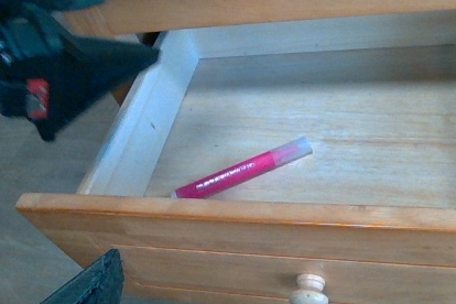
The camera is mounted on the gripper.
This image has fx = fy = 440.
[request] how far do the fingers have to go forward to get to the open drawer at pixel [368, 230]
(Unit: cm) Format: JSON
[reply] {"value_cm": 10.4}
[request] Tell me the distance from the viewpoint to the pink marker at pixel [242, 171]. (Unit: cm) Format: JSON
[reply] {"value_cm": 39.2}
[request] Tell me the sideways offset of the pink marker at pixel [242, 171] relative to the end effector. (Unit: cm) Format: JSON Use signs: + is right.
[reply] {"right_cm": -2.3}
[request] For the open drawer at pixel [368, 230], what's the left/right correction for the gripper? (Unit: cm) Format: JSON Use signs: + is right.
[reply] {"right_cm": 4.9}
